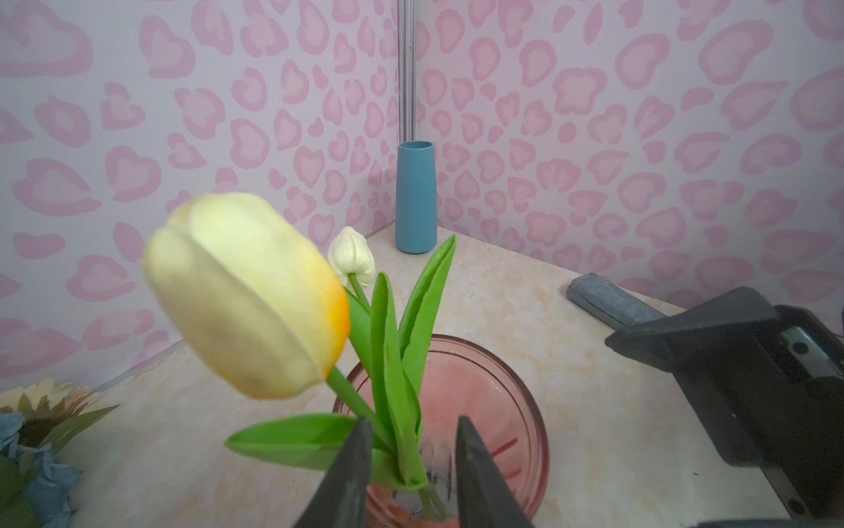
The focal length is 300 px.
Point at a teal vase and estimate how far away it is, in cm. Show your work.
Location: (414, 171)
Opposite edges: (396, 197), (436, 197)
Size in the image = 436 - 396 = 40 px
Real size: about 8.5 cm
Depth = focal length * real size / size in the image = 300 * 8.5 / 40 = 63.8 cm
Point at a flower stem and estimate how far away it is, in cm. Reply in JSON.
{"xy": [353, 277], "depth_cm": 20.3}
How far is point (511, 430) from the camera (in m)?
0.147
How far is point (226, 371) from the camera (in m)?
0.075
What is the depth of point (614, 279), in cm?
64.9
